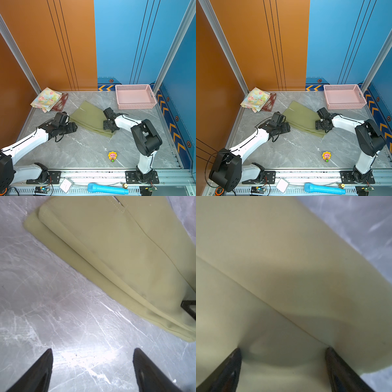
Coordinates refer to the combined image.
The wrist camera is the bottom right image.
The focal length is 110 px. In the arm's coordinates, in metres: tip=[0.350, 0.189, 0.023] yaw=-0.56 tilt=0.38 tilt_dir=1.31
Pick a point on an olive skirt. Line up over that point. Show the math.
Olive skirt: pixel (248, 272)
Going straight down, the gripper lands at: (282, 352)
Gap right in the image ≈ -0.027 m
Gap up in the image ≈ 0.064 m
Image right, in the arm's axes = (cos(yaw), sin(yaw)) = (cos(-0.56), sin(-0.56)) = (0.847, -0.531)
Image up, in the arm's axes = (-sin(yaw), cos(yaw)) = (0.531, 0.847)
Move = gap right * image right + gap up * image up = -0.027 * (0.847, -0.531) + 0.064 * (0.531, 0.847) = (0.011, 0.069) m
Target = tip + move = (0.350, 0.189) + (0.011, 0.069) = (0.361, 0.258) m
Length of the move = sqrt(0.011^2 + 0.069^2) = 0.070 m
Lined up to begin with (within 0.02 m)? 0.070 >= 0.02, so no
